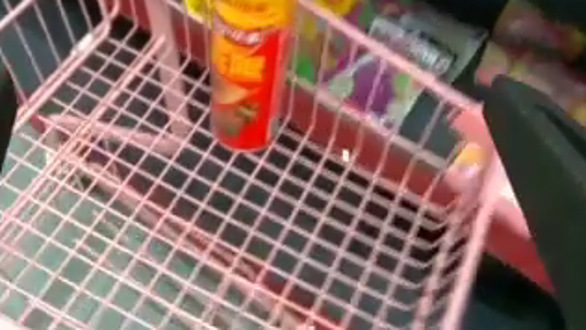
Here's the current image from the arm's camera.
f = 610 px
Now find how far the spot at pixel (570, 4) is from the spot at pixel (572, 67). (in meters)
Roughly 0.094 m.

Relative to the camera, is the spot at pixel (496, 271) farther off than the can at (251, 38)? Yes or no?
yes

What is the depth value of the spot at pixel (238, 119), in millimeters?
It's 540 mm away.

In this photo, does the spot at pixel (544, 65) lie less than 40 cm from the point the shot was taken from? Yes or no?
no

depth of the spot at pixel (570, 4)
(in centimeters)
81.5 cm from the camera.

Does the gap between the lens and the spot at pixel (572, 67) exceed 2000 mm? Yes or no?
no

